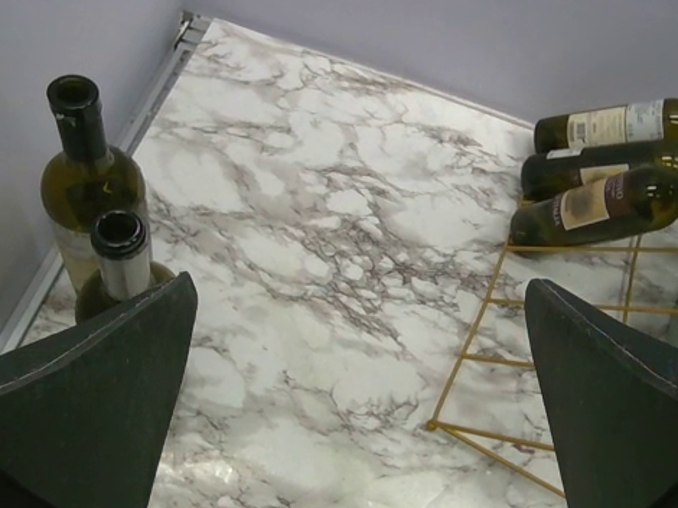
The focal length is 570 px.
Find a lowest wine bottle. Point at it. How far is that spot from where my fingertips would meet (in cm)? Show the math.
Where the fingertips would meet: pixel (359, 291), depth ≈ 14.9 cm
Lowest wine bottle: pixel (638, 201), depth ≈ 61.9 cm
Ahead = object depth - fingertip depth = 61.9 - 14.9 = 47.0 cm
Right of the fingertips ≈ 28.5 cm
Down from the fingertips ≈ -3.9 cm
Straight-line distance = √(ahead² + right² + down²) = √(47.0² + 28.5² + (-3.9)²) = 55.1 cm
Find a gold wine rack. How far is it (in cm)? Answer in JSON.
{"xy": [456, 429], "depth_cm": 60.6}
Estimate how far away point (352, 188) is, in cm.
74.1
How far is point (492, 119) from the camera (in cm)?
89.3
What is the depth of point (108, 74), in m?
0.64
